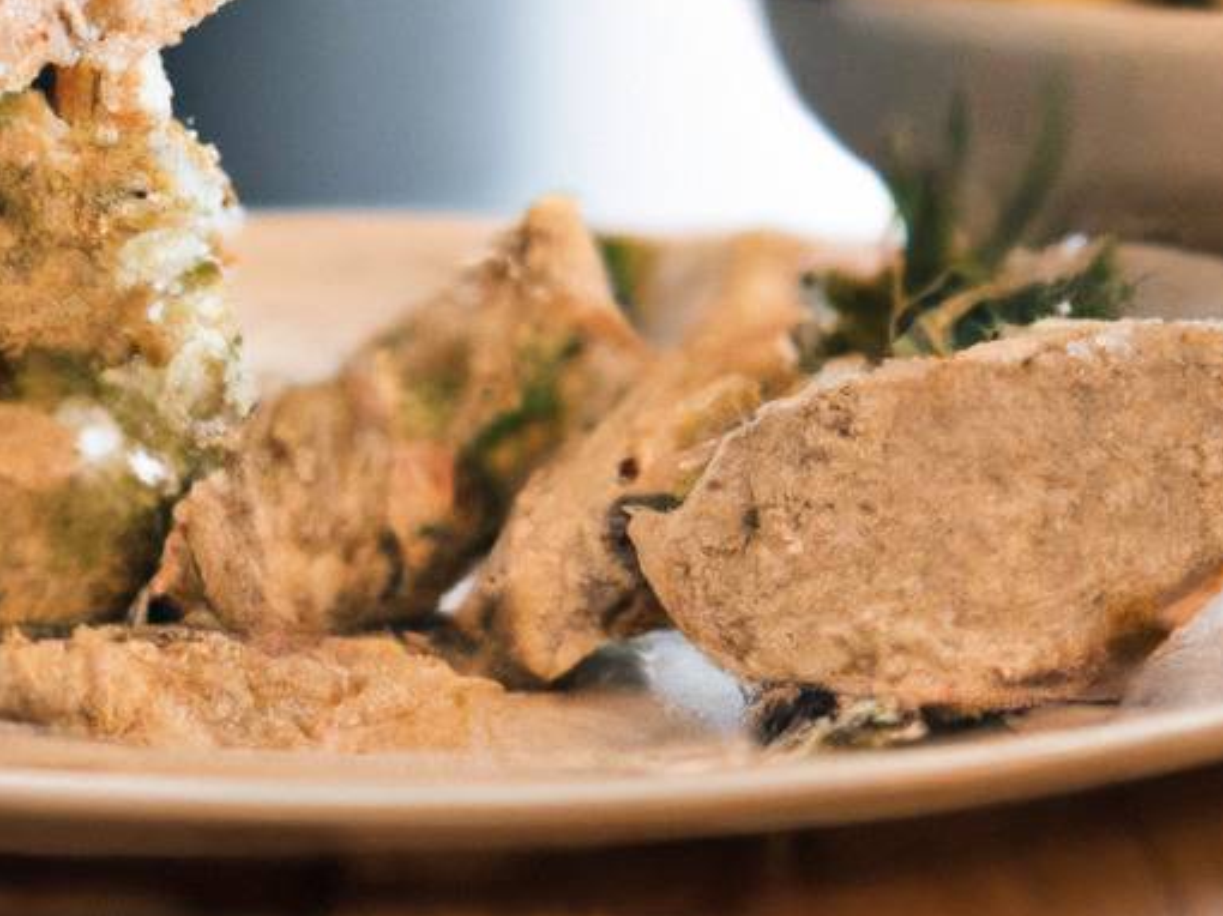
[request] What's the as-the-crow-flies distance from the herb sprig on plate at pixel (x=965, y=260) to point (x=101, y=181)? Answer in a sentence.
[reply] The segment joining the herb sprig on plate at pixel (x=965, y=260) and point (x=101, y=181) has a length of 10.4 centimetres.
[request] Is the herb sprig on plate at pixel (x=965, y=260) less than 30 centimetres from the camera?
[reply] nope
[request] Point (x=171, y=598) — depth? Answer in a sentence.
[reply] Measured from the camera, point (x=171, y=598) is 41.2 centimetres away.
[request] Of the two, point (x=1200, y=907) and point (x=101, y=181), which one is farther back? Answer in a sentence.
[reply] Comparing point (x=101, y=181) and point (x=1200, y=907), the more distant object is point (x=101, y=181).
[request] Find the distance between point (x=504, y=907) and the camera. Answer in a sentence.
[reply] Point (x=504, y=907) is at a depth of 34.3 centimetres.
